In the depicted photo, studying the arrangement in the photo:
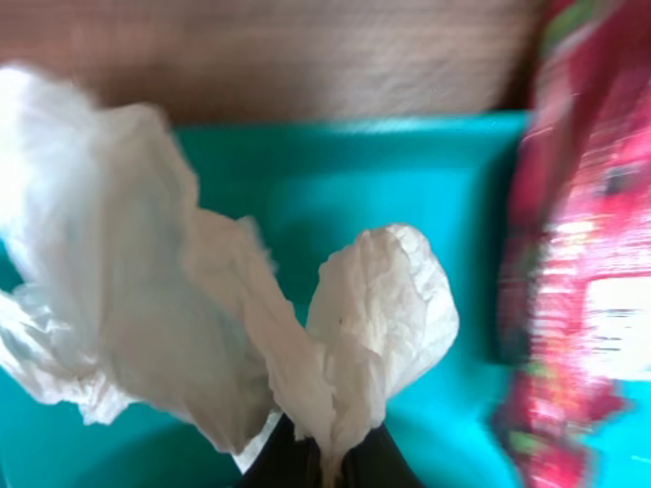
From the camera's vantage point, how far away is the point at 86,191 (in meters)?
0.094

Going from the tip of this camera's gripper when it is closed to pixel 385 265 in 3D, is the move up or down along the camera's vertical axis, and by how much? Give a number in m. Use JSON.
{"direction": "up", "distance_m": 0.030}

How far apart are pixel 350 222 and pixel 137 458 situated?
101mm

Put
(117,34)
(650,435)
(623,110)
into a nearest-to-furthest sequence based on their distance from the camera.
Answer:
(623,110)
(117,34)
(650,435)

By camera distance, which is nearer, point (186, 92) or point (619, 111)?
point (619, 111)

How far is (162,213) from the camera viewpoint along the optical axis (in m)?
0.092

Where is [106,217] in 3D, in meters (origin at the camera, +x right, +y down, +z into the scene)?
(-0.046, -0.006, 0.093)

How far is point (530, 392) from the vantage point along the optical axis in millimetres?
104

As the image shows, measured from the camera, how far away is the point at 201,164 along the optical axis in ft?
0.385

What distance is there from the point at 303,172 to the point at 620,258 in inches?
3.24

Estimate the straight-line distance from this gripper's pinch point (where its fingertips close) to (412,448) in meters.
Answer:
0.068

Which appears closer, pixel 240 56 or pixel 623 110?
pixel 623 110

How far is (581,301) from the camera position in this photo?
0.105 m

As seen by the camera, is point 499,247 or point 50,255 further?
point 499,247

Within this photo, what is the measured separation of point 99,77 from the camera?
0.116m

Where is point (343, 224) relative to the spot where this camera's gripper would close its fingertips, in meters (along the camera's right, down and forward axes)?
(0.005, -0.040, 0.032)

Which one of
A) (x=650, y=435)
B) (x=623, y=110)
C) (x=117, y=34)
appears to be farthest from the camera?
(x=650, y=435)

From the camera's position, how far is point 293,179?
123 millimetres

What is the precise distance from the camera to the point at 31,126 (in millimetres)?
97

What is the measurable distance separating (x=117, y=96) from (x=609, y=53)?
119mm

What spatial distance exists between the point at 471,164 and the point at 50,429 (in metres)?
0.150

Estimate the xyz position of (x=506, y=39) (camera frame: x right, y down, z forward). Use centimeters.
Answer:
(5.1, -5.7, 12.2)

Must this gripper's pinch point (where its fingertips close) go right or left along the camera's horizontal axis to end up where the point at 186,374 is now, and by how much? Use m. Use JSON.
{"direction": "left", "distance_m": 0.029}

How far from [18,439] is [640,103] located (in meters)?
0.189

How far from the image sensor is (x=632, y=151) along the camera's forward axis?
3.65 inches

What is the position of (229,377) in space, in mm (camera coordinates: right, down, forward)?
(-20, 28, 92)

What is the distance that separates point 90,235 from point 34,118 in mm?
29
